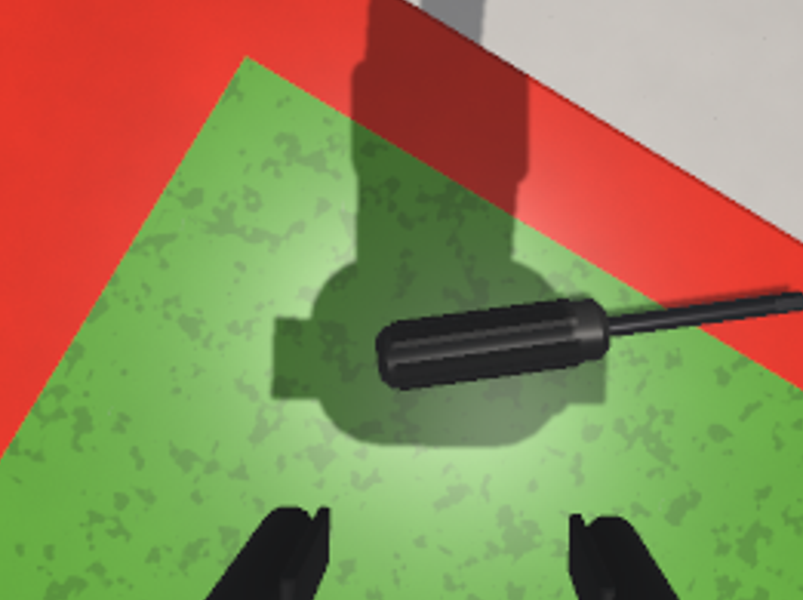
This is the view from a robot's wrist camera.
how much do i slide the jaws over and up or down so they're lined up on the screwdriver 2.5 centimeters to the right; 3.1 centimeters up
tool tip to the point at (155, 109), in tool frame 9.2 centimeters to the left; 10.0 centimeters up; 9.4 centimeters forward
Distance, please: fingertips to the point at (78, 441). 14.9 centimeters
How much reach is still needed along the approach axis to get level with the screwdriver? 8.0 centimeters
